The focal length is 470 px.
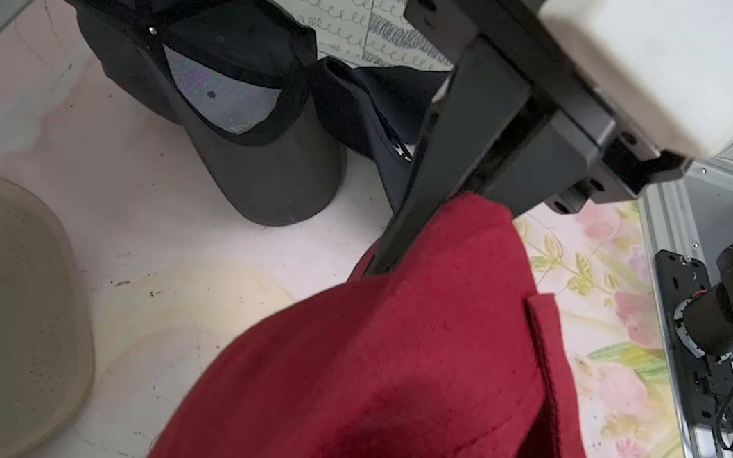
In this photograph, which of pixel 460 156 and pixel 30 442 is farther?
pixel 30 442

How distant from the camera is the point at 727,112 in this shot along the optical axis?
0.058 meters

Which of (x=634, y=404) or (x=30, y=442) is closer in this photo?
(x=30, y=442)

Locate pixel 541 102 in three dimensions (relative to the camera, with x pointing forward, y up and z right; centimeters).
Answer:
(13.1, 3.5, 5.1)

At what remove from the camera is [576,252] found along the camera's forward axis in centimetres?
50.5

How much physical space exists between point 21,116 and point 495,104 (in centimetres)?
46.8

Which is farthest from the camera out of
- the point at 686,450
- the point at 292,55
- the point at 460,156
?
the point at 292,55

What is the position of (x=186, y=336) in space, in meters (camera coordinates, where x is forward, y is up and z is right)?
(0.384, -0.078, -0.132)

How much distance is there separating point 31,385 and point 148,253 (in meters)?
0.117

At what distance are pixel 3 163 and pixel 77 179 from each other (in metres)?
0.051

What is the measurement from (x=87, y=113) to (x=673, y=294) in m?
0.622

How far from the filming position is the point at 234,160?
433 mm

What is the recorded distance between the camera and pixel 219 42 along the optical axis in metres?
0.522

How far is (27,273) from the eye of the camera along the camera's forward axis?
0.358m

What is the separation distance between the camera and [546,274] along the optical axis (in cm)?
47.9

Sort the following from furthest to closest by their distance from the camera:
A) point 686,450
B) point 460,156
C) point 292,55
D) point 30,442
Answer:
point 292,55
point 686,450
point 30,442
point 460,156

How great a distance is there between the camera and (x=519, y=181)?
13.7 centimetres

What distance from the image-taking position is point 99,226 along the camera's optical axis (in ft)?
1.384

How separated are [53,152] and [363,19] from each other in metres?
0.371

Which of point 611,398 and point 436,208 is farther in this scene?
point 611,398

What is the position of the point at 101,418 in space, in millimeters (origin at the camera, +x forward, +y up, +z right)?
(346, -120, -172)

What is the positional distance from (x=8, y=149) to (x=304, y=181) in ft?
0.759

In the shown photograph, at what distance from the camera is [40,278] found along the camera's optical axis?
36.3 cm
